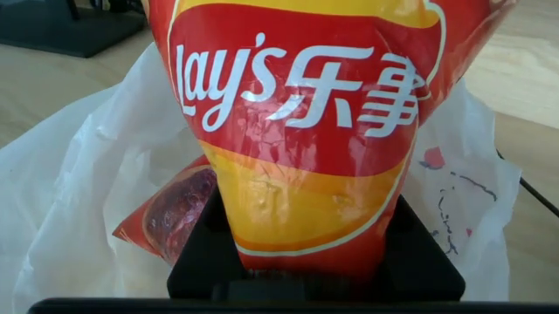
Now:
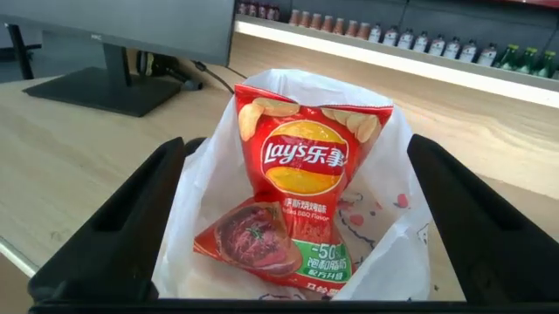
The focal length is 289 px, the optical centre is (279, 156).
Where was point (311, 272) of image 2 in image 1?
hidden
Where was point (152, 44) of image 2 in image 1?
out of view
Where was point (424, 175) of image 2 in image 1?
on the gripper
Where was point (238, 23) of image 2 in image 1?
out of view
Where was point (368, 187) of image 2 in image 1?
hidden
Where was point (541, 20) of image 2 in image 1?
out of view
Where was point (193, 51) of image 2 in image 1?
out of view
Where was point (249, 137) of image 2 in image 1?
hidden
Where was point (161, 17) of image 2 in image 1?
out of view
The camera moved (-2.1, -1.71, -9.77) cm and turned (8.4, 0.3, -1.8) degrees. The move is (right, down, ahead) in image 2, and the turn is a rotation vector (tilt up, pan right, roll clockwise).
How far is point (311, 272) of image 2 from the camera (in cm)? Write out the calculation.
Same point in image 1: hidden, so can't triangulate
Depth by eye: about 22.7 cm
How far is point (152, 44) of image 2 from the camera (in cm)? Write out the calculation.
Same point in image 1: out of view, so can't triangulate
Depth by eye: about 52.7 cm
